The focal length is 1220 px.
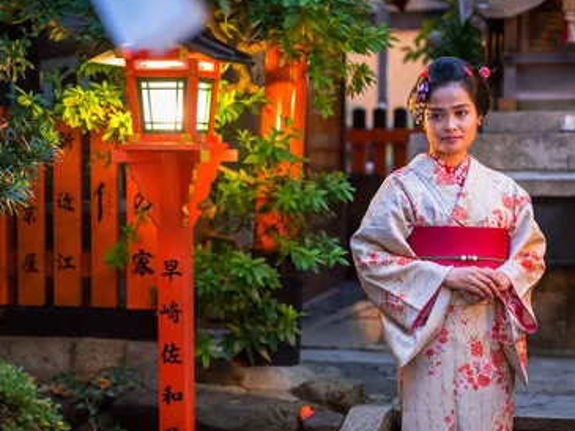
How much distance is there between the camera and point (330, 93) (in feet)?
31.2

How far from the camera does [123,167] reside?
9046mm

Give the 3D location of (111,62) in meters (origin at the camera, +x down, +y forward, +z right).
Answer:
(-0.89, 7.14, -1.03)

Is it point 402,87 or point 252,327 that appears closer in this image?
point 252,327

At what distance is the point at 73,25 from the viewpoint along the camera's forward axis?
28.9 feet

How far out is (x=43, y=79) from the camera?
27.5 feet

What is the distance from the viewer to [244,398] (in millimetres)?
8019

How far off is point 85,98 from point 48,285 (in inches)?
64.2

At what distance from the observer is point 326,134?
13740 mm

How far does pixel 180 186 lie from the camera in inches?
268

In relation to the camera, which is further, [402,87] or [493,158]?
[402,87]

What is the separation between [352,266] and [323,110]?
6225 millimetres

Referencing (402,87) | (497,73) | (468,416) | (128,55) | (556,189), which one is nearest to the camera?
(468,416)

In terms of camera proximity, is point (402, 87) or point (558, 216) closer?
point (558, 216)

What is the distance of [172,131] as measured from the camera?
21.8ft

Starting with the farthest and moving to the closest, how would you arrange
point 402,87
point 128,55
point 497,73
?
1. point 402,87
2. point 497,73
3. point 128,55

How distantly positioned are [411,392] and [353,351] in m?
4.57

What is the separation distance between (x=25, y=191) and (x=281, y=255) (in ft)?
6.68

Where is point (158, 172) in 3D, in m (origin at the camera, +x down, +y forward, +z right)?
(-0.24, 6.79, -0.72)

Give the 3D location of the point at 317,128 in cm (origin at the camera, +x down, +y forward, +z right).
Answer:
(-97, 1350, 33)

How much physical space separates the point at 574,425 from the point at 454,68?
9.73ft

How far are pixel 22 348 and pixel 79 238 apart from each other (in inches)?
36.9

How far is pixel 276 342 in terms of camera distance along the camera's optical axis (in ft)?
27.5
